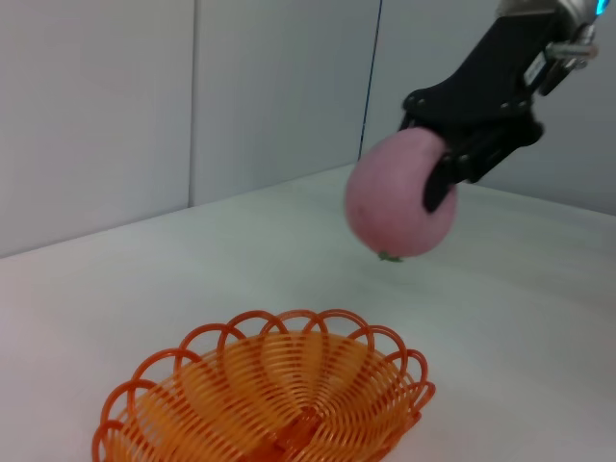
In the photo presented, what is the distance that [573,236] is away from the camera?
658 mm

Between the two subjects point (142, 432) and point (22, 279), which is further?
point (22, 279)

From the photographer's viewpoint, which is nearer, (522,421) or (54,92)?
(522,421)

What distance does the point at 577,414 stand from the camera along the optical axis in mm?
342

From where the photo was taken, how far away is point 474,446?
1.011 feet

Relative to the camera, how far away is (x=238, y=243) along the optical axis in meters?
0.55

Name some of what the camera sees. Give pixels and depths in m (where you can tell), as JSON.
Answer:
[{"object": "basket", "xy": [275, 396], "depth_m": 0.314}, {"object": "peach", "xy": [394, 192]}]

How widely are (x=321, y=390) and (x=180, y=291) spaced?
16.7 centimetres

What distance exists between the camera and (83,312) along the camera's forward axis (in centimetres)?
40.4

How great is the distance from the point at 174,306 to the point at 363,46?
540mm

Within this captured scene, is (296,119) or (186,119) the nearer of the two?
(186,119)

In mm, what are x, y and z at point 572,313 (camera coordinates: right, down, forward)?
(215, 63, 471)

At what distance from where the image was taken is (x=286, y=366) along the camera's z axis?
0.33 m

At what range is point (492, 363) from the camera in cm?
38.6

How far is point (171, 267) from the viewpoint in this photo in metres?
0.49

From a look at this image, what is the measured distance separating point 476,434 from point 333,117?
1.878ft

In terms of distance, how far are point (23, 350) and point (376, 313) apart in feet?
0.78

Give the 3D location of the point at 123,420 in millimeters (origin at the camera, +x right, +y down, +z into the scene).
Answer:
(-79, 83, 264)
